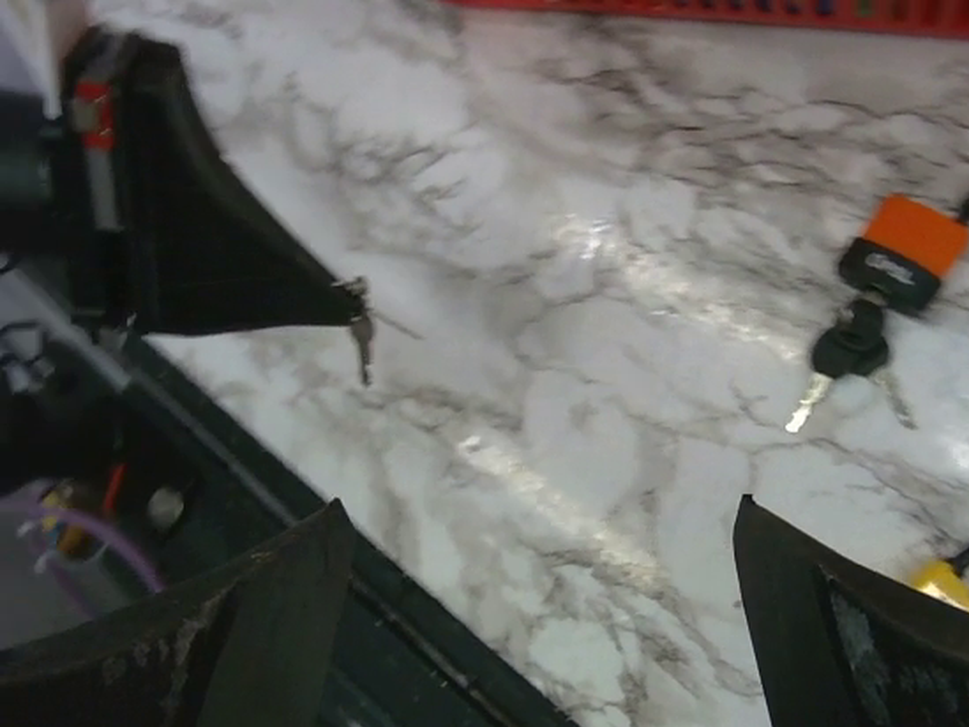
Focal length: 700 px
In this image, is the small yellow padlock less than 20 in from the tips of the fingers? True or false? true
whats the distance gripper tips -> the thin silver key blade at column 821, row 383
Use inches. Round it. The thin silver key blade at column 821, row 383 sits 9 in from the gripper's fingertips.
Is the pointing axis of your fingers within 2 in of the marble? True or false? false
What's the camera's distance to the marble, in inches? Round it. In this image, the depth of the marble is roughly 15 in.
